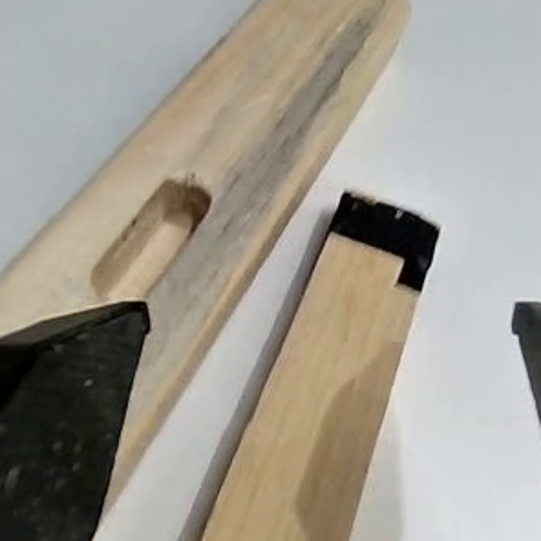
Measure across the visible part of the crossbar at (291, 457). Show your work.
Actual size ≈ 2.6 cm
Opposite edges: (240, 439), (364, 483)
Size in the image = √((364 - 240)² + (483 - 439)²) = 132 px
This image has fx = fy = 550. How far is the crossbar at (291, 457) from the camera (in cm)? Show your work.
Distance from the camera = focal length × actual size / size in the image = 550 × 2.6 / 132 = 10.8 cm
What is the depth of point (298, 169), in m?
0.141
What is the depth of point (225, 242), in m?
0.126
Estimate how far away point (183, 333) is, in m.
0.114
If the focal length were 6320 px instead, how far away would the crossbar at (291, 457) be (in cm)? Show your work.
Distance from the camera = focal length × actual size / size in the image = 6320 × 2.6 / 132 = 124.5 cm
